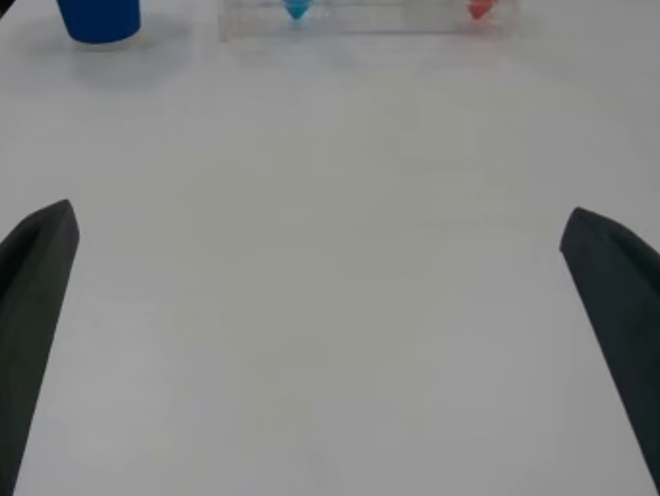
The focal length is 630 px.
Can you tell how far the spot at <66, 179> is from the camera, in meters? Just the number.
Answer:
0.358
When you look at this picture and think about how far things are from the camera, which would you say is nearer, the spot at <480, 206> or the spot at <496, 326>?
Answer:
spot at <496, 326>
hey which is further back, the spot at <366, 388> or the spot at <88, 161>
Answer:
spot at <88, 161>
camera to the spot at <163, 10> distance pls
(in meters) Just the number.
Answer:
0.537
